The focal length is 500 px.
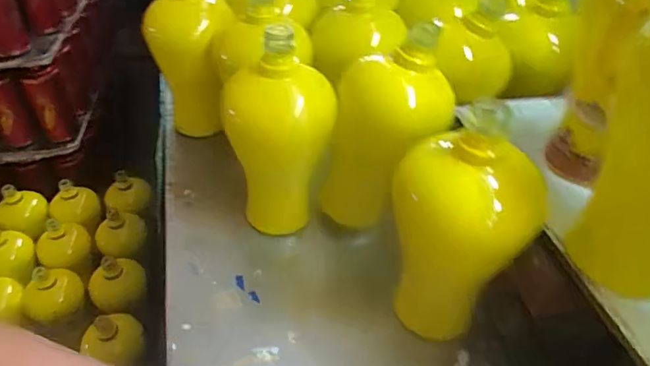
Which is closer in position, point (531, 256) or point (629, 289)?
point (629, 289)

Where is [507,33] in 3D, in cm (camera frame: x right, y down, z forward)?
(18.7, -15.5, 54.2)

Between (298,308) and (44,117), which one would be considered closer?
(298,308)

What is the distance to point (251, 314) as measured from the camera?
1.560ft

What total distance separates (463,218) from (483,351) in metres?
0.143

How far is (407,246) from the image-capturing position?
1.348 feet

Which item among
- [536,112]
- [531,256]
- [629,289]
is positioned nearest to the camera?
[629,289]

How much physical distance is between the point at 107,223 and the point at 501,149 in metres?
0.879

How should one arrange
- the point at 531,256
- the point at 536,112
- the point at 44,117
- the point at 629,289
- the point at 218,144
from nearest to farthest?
the point at 629,289, the point at 531,256, the point at 536,112, the point at 218,144, the point at 44,117

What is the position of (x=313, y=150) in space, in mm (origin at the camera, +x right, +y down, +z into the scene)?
(-12, -28, 443)

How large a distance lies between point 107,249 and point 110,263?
0.091 m

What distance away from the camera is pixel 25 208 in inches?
42.08

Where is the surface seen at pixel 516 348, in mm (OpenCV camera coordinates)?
(156, 137, 426)

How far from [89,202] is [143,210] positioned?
152mm

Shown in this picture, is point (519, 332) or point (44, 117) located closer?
point (519, 332)

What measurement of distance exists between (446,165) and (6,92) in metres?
1.125

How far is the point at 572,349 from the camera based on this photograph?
1.331 feet

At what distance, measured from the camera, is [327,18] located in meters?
0.572

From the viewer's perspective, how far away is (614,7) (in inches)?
13.89

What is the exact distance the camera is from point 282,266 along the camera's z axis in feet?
1.830

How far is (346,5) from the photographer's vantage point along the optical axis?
57.6 centimetres

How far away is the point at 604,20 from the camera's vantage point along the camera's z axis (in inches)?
14.32

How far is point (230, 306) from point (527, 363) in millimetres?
262
